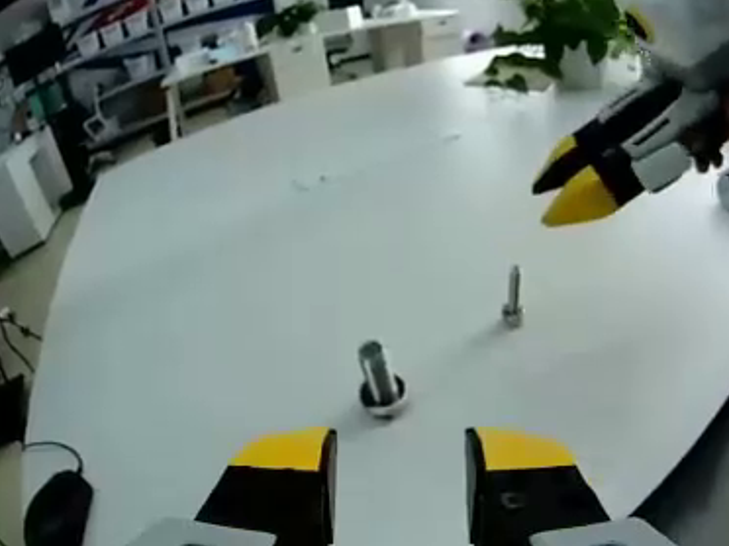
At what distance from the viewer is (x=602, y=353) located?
0.303 metres

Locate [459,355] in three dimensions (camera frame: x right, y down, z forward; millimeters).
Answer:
(79, 70, 338)

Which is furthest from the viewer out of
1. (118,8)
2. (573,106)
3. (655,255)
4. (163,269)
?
(118,8)

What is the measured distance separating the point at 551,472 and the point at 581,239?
40.5 cm

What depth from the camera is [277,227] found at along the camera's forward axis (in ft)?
1.819

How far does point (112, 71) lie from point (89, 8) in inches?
41.63

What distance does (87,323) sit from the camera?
18.28 inches

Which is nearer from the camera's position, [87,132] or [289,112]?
[289,112]

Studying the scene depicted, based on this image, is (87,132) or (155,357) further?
(87,132)

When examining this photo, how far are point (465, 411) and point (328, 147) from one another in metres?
0.593

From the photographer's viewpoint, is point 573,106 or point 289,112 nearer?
point 573,106

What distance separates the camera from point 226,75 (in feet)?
14.155

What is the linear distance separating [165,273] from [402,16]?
134.71 inches

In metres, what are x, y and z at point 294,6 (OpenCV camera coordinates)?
(-0.635, -2.248, 2.982)

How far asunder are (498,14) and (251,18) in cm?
331.1

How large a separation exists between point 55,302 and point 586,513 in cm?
69.8

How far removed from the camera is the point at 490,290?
1.278 ft

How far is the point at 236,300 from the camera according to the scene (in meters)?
0.449

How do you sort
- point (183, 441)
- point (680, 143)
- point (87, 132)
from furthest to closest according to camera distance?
1. point (87, 132)
2. point (183, 441)
3. point (680, 143)

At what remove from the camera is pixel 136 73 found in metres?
4.352

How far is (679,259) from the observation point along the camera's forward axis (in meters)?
0.361

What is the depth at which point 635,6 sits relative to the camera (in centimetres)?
15.0

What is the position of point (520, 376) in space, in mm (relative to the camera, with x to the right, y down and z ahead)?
(122, 84, 307)
